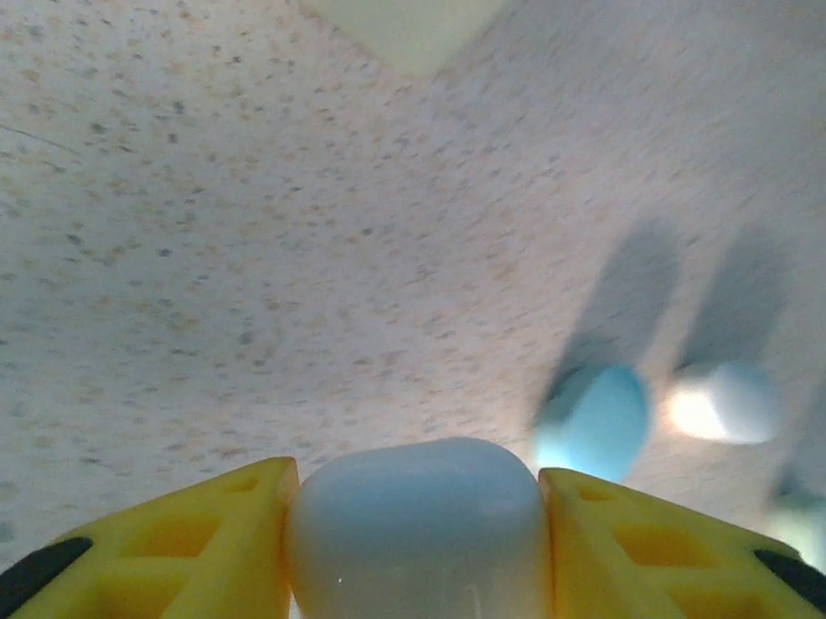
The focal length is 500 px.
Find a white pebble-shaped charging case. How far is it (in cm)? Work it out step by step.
Location: (413, 529)
Opposite edges: (289, 528), (546, 528)
Span in pixels = 546 - 289 = 257 px
Actual span: about 3.9 cm
Depth = focal length * actual span / span in pixels = 500 * 3.9 / 257 = 7.6 cm
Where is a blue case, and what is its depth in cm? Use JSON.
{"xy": [596, 418], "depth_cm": 20.8}
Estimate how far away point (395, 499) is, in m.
0.074
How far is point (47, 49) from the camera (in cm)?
15.9
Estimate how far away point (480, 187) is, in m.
0.229
